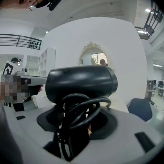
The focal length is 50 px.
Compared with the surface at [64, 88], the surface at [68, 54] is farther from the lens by 31.6 inches.
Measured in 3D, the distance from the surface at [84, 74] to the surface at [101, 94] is 2.1 inches.
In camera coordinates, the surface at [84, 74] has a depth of 3.5 inches.
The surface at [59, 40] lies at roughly 39.0 inches from the camera.
